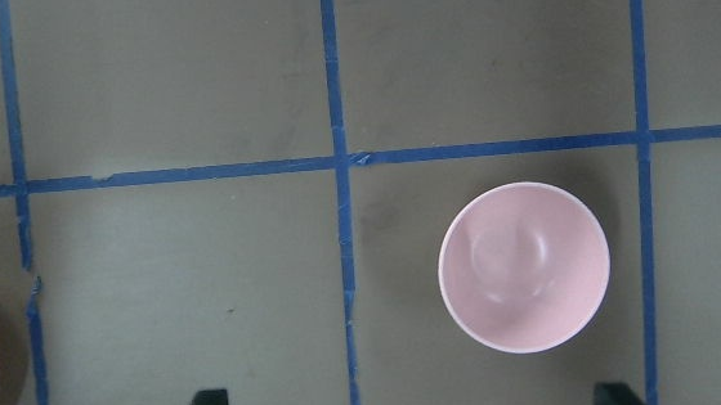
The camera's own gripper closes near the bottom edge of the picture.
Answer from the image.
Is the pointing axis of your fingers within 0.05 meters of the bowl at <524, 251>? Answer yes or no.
No
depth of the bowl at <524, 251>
That's 0.461 meters.
